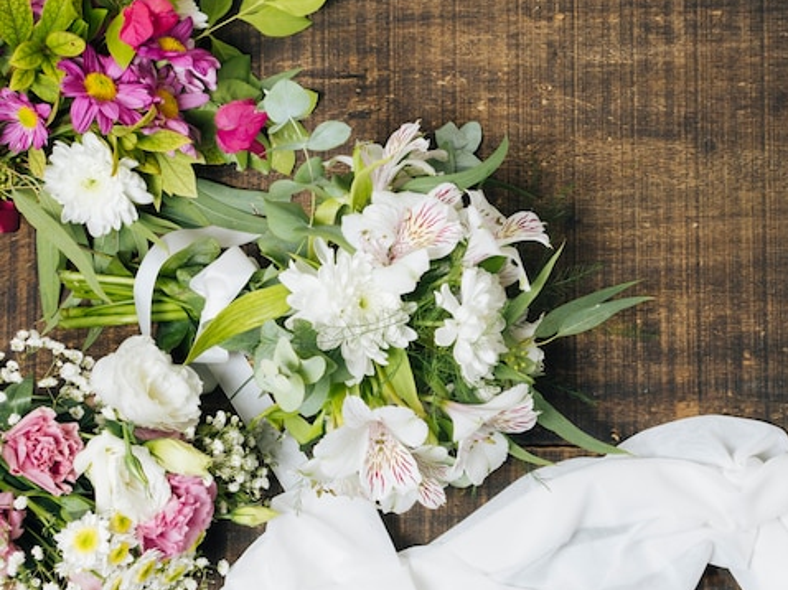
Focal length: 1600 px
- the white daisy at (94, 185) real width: 5.9 cm
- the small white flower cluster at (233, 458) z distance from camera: 91.6 cm
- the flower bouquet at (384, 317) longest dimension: 31.0 cm
